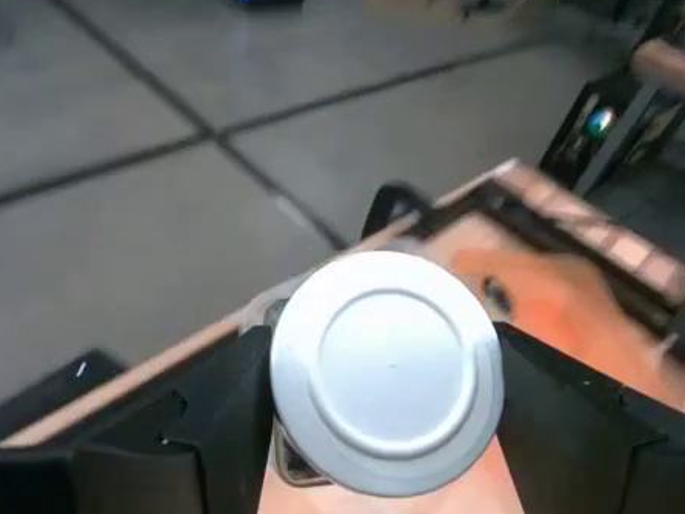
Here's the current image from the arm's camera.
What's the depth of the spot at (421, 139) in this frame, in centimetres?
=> Around 261.7 cm.
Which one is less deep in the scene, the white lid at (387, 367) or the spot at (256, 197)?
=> The white lid at (387, 367).
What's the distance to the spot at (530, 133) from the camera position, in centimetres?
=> Around 287.3 cm.
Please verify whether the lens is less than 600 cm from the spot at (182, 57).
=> Yep.
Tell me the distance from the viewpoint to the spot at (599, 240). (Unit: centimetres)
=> Around 75.0 cm.
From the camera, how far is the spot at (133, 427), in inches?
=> Around 2.4 in.
